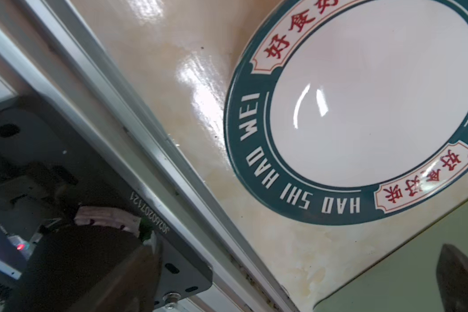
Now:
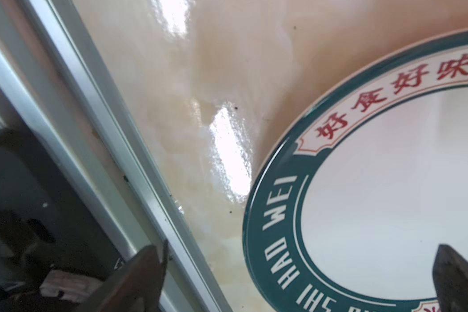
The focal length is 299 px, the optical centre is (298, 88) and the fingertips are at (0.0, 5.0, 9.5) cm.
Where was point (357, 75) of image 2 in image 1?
[283, 2]
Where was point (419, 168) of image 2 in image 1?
[356, 73]
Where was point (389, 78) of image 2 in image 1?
[310, 0]
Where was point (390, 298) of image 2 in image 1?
[356, 185]
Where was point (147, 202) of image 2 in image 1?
[147, 146]
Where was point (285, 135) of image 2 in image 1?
[240, 61]
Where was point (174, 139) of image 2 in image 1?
[159, 82]
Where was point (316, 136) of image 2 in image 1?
[266, 56]
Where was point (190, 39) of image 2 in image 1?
out of view
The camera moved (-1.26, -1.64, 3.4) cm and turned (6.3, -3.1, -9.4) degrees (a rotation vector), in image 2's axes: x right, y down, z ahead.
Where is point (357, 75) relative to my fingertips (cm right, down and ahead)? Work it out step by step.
Match in image 1: (283, 2)
Lens distortion: small
Without the rotation = (283, 2) rotated by (-6.3, 3.1, 9.4) degrees = (311, 37)
Parallax in x = 311 - 357 = -46 px
Pixels from centre = 311 - 298 = 13 px
Depth = (focal length * move right - pixels from centre * move ahead) / parallax = (299 * (-1.26) - 13 * 3.4) / (-46) = (-376.74 - 44.2) / (-46) = -420.94 / (-46) = 9.2 cm
Right of the camera = (x - centre x) * depth / focal length = (357 - 298) * 9.2 / 299 = 1.8 cm
Down from the camera = (y - centre y) * depth / focal length = (75 - 88) * 9.2 / 299 = -0.4 cm
Offset = (right, down, depth) - fingertips = (1.8, -0.4, 9.2) - (0.0, 5.0, 9.5) = (1.8, -5.4, -0.3) cm
Between the fingers? no
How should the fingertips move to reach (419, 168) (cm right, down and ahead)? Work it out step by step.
Match in image 1: (356, 73)
Lens distortion: small, but non-square pixels can throw off triangulation
Depth: about 13.0 cm
Right of the camera: about 5.3 cm
Down from the camera: about 3.3 cm
Offset = (right, down, depth) - fingertips = (5.3, 3.3, 13.0) - (0.0, 5.0, 9.5) = (5.3, -1.7, 3.5) cm
Between the fingers? no
